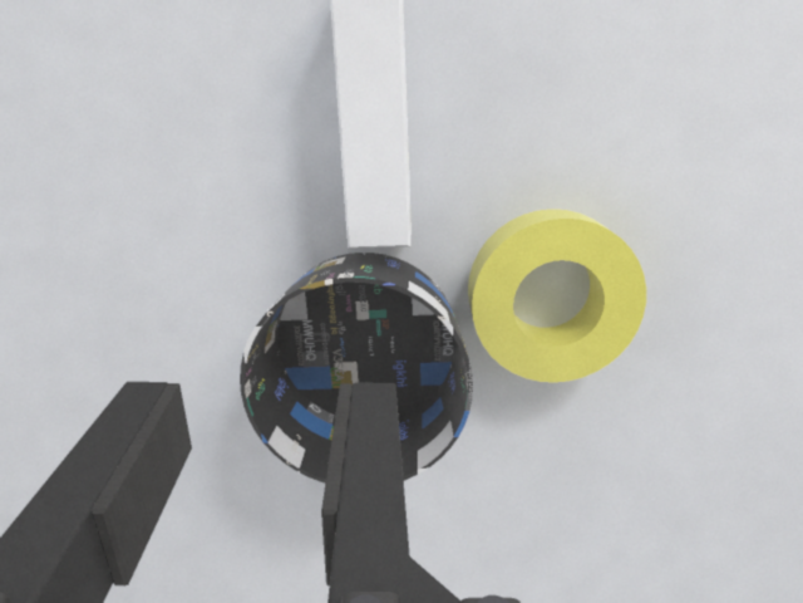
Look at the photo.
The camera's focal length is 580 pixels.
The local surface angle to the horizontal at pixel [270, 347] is 86 degrees.
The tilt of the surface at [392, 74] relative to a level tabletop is 0 degrees.
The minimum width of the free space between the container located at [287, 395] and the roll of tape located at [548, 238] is 0.5 cm.
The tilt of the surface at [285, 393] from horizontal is 86 degrees.
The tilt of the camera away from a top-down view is 19 degrees.
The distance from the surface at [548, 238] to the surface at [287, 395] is 11.5 cm.
